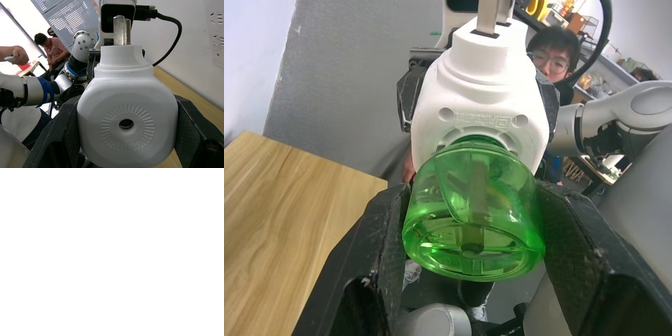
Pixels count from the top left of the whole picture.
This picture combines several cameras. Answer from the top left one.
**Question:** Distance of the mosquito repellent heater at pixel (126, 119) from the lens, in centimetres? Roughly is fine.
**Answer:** approx. 8 centimetres

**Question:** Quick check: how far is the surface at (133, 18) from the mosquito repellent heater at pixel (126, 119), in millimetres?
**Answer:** approx. 149 millimetres

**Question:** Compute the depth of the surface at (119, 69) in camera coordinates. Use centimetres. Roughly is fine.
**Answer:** approx. 7 centimetres

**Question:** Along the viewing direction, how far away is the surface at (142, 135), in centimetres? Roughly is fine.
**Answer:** approx. 8 centimetres

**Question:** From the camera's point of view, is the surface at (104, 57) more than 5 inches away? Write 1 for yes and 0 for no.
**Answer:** 0

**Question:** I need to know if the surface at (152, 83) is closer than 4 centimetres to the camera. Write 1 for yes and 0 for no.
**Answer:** 0

